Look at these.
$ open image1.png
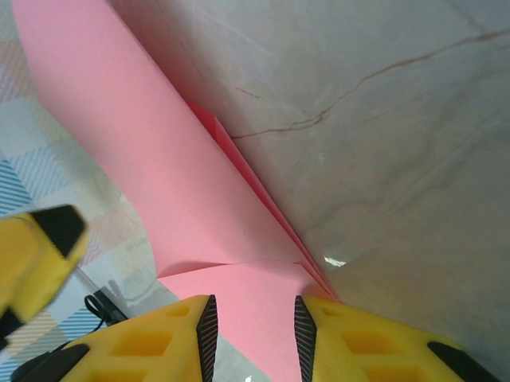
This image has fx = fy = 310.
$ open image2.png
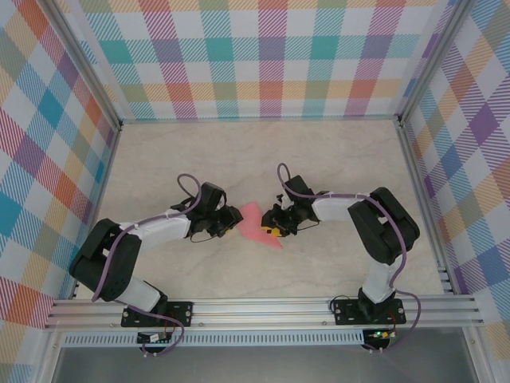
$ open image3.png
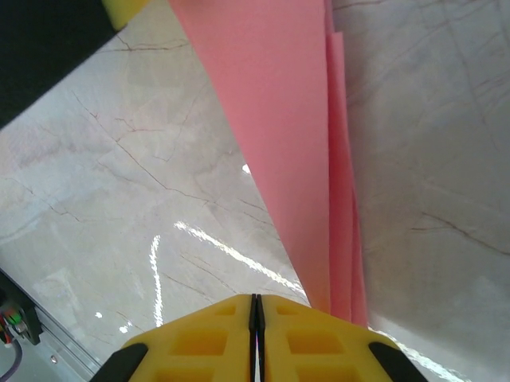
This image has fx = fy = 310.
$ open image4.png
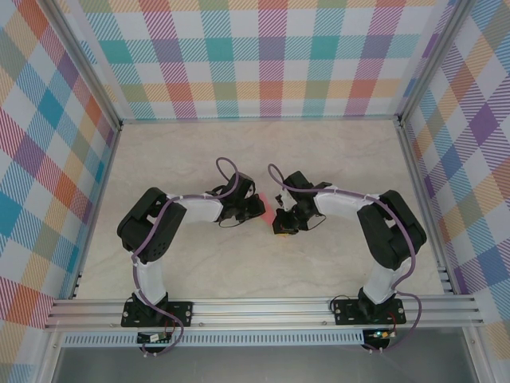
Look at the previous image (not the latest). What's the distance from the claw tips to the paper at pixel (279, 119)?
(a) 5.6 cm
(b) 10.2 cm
a
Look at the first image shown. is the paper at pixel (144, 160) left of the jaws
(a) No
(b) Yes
b
